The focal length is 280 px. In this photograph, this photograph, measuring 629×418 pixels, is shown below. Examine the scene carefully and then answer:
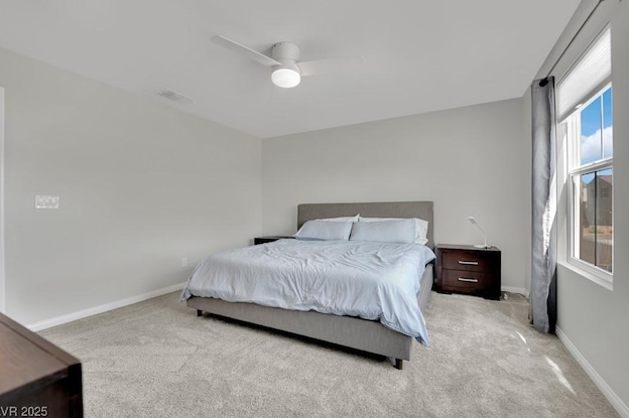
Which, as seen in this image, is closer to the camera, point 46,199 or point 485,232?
point 46,199

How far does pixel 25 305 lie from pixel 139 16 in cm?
262

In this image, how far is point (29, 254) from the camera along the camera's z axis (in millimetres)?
2494

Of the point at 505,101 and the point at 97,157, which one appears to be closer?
the point at 97,157

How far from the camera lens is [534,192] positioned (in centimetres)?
247

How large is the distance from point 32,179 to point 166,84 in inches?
59.9

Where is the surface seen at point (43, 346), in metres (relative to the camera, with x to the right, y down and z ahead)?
(-0.59, 0.30, 0.61)

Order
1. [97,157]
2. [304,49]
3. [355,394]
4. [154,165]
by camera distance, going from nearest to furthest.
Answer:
1. [355,394]
2. [304,49]
3. [97,157]
4. [154,165]

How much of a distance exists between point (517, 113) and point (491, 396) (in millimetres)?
3383

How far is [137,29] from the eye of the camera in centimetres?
212

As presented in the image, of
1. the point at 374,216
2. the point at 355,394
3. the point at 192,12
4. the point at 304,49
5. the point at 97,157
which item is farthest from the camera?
the point at 374,216

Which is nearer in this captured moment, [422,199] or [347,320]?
[347,320]

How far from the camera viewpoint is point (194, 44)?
2316mm

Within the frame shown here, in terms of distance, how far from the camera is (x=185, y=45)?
7.64 ft

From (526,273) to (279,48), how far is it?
3763 millimetres

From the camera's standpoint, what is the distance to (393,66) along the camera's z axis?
8.86 feet

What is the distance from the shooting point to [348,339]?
2.02 metres

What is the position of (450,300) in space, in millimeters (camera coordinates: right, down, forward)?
(1566, 1061, 3255)

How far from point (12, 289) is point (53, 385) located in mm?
2819

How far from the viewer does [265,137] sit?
5.29m

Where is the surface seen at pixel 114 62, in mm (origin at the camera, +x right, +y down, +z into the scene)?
(-1847, -1348, 2596)

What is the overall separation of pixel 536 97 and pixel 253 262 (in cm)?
285

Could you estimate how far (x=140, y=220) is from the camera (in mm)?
3344
